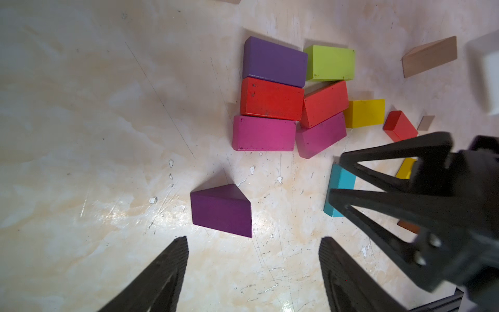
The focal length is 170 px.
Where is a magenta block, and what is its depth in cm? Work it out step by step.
Location: (317, 138)
Opposite edges: (317, 124), (326, 147)
Size in pixels = √((326 - 317)² + (147 - 124)²) = 25 px
Actual size ≈ 2.7 cm
Depth = focal length · actual size / size in pixels = 170 · 2.7 / 25 = 18.4 cm
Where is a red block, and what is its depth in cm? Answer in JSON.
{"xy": [271, 100], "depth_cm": 15.9}
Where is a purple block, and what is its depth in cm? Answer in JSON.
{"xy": [274, 63], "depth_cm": 15.5}
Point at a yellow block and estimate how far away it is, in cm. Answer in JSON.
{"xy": [364, 113], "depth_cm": 21.2}
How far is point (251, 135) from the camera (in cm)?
15.5
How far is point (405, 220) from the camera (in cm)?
11.0
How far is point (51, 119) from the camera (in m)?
0.11
